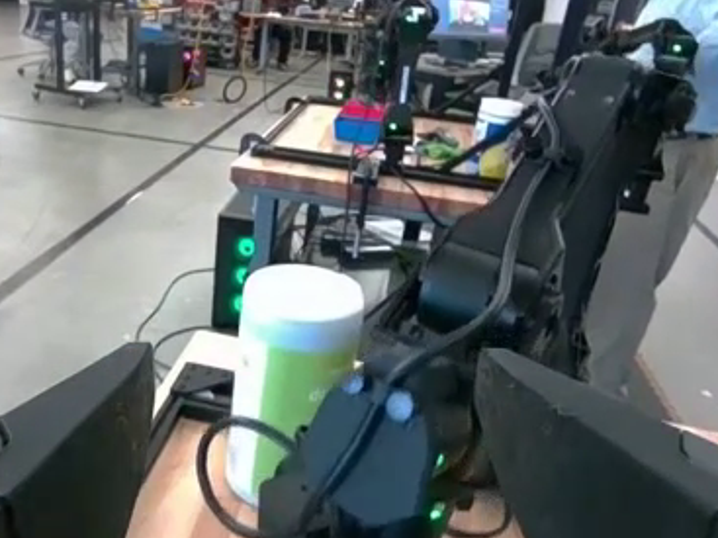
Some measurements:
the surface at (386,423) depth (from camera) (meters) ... 0.30
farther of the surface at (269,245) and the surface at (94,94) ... surface at (94,94)
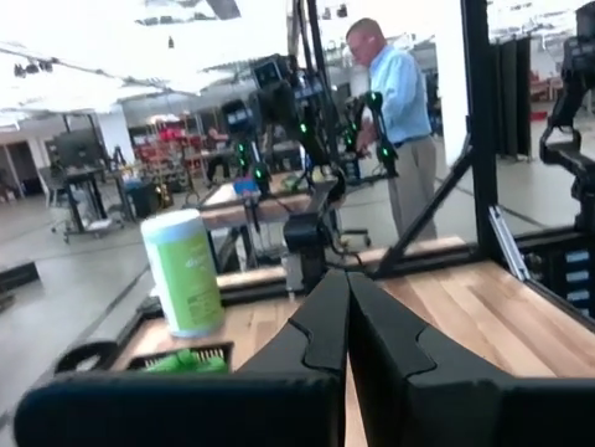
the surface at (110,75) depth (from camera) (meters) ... 5.17
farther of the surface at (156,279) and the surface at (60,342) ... surface at (60,342)
